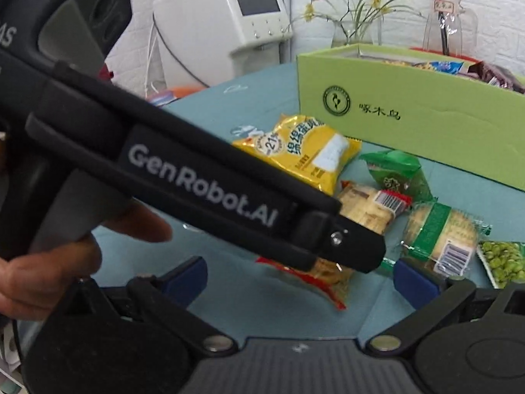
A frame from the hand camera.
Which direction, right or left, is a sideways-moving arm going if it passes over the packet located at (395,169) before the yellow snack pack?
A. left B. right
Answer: A
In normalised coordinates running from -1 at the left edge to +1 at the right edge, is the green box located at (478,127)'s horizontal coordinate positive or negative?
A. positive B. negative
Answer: A
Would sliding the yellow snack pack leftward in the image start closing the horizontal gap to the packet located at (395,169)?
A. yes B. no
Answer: B
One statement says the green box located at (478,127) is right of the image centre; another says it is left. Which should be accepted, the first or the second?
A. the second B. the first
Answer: B
